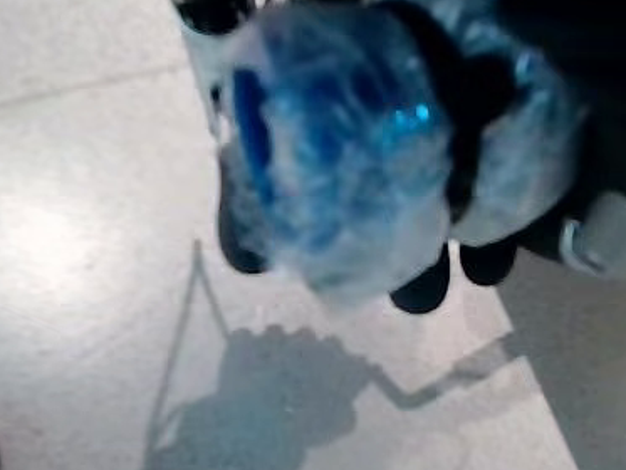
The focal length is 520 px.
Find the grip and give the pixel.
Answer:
(333, 145)

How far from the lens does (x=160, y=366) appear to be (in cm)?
36.4

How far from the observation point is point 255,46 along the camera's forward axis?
80 mm

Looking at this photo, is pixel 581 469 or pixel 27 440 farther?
pixel 581 469

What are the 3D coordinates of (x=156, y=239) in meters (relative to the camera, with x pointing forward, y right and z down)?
(0.394, -0.107, 0.005)

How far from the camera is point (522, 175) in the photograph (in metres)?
0.08

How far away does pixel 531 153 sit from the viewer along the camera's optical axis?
8.1 cm

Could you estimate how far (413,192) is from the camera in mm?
78

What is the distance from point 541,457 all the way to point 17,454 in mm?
387

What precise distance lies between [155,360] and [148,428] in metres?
0.04

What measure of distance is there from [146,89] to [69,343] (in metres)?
0.19

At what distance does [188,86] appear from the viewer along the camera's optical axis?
0.44m

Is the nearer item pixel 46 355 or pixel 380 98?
pixel 380 98

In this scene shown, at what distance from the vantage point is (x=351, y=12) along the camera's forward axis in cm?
8.4

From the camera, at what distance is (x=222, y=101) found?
8.4 cm

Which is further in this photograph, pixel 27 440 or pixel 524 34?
pixel 27 440

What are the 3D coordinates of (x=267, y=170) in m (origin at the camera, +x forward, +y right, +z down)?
(0.076, -0.006, -0.009)

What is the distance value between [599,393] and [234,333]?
1.130 feet
